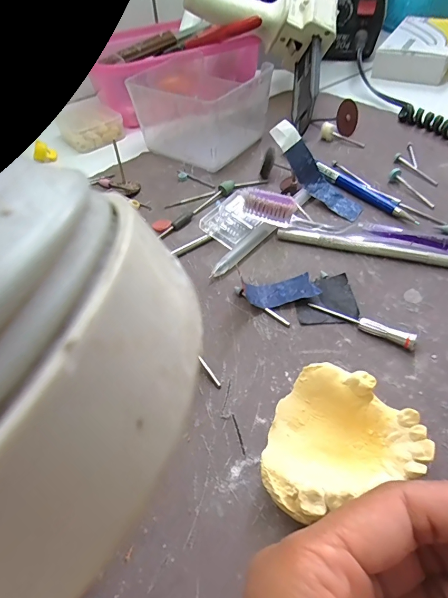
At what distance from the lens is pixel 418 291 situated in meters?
0.232

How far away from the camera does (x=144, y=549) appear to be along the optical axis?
149mm

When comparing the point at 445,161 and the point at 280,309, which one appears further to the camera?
the point at 445,161

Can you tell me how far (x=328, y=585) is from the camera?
9.8 centimetres

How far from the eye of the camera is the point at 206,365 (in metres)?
0.200

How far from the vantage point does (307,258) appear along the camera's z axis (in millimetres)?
256

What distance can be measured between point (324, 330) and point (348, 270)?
0.053 metres

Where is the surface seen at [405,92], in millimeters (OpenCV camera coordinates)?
(215, -245, 454)

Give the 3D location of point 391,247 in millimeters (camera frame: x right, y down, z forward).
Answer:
(109, -33, 249)

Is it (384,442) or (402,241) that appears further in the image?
(402,241)

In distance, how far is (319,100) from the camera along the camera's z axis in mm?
431

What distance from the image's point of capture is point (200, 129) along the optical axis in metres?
0.303

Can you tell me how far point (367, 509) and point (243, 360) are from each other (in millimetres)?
102

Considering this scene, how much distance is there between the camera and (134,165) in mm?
347

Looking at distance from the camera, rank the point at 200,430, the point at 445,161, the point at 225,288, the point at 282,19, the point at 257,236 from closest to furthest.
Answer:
1. the point at 200,430
2. the point at 225,288
3. the point at 257,236
4. the point at 445,161
5. the point at 282,19

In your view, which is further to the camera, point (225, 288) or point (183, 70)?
point (183, 70)

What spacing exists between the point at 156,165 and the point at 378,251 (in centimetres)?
20.7

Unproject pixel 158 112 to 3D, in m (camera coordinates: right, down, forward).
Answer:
(-0.053, -0.153, 0.314)

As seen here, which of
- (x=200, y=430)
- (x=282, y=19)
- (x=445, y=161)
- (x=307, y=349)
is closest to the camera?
(x=200, y=430)

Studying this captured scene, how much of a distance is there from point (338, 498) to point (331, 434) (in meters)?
0.038

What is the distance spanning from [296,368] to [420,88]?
41.8 centimetres

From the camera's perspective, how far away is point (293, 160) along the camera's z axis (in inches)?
11.25

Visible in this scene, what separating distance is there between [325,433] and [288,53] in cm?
38.0
